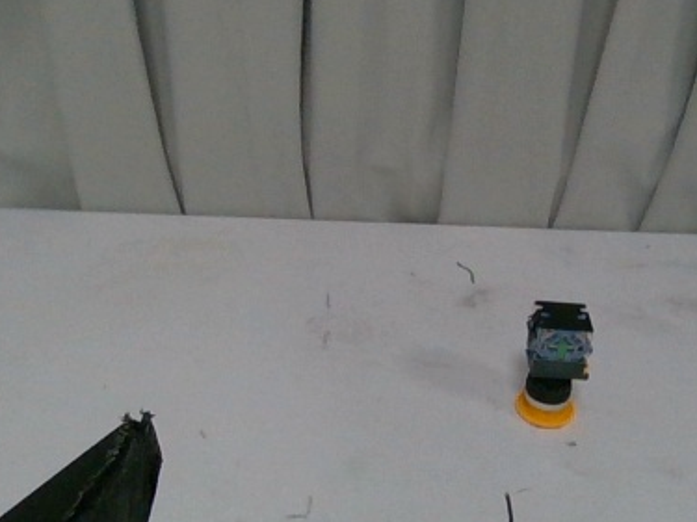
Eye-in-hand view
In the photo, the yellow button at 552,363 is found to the right of the gripper.
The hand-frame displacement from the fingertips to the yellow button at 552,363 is 97 mm to the right, 206 mm down and 287 mm forward.
